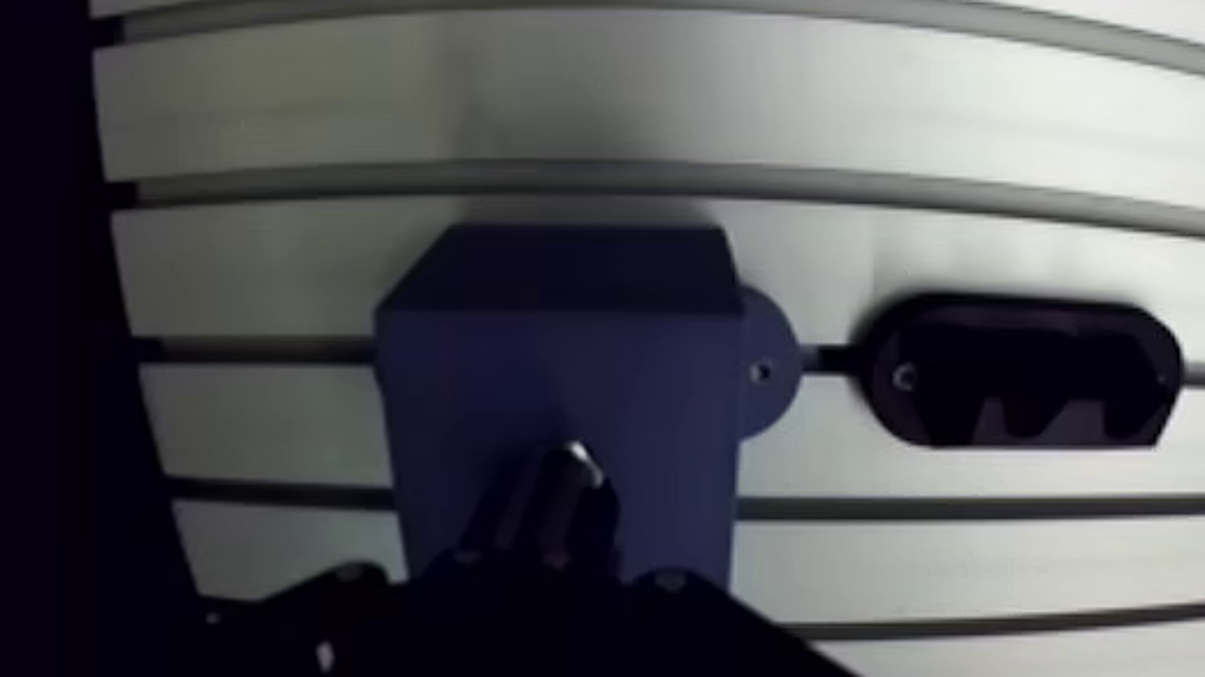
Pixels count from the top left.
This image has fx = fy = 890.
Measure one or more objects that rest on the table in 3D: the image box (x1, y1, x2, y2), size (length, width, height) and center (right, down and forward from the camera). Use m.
1. black oval plastic part: [855, 294, 1184, 447]; [0.101, 0.041, 0.038]; [0.120, 0.006, 0.223] m

